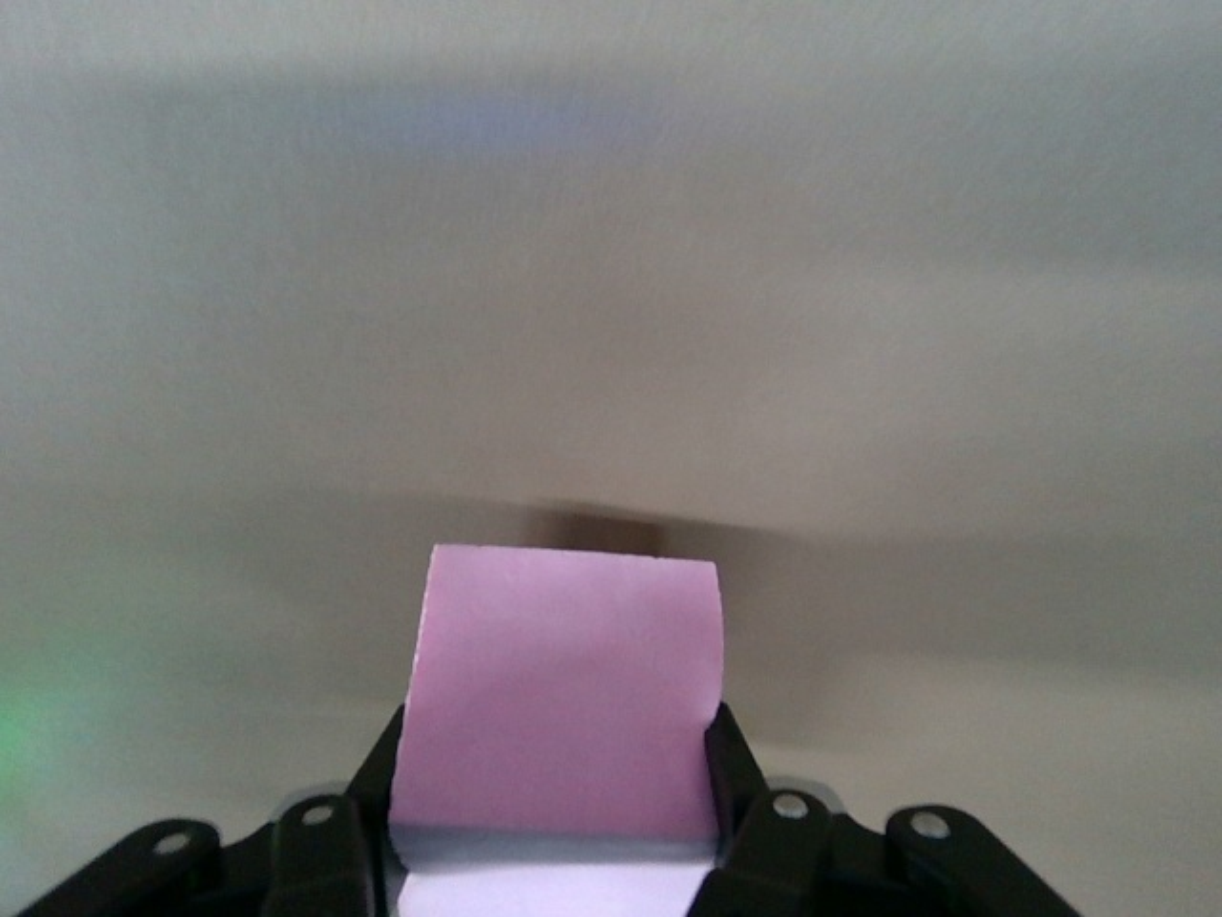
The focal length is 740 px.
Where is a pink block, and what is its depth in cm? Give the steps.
Location: (566, 688)
Endpoints: (412, 684), (719, 700)
Span in pixels = sqrt((719 - 412)^2 + (700 - 684)^2) = 307 px
Actual span: about 5.8 cm
Depth = focal length * actual span / span in pixels = 740 * 5.8 / 307 = 14.0 cm
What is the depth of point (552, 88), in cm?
13.6
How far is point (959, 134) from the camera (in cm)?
13.1
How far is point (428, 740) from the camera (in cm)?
12.9
